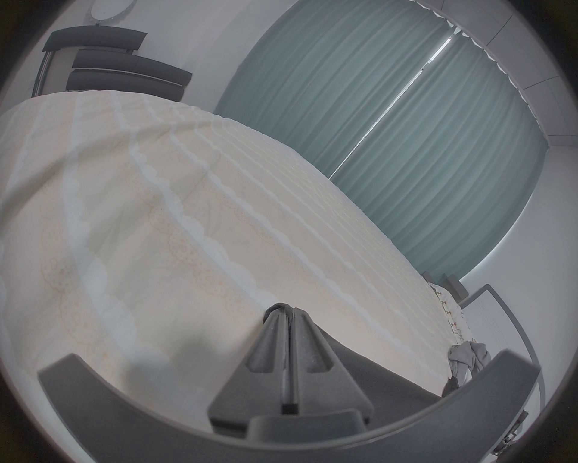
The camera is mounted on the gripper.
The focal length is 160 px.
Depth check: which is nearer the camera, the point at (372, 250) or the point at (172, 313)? point at (172, 313)
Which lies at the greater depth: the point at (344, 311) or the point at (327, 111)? point at (327, 111)
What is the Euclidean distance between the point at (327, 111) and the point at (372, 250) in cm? 132.3
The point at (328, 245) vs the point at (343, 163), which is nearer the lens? point at (328, 245)
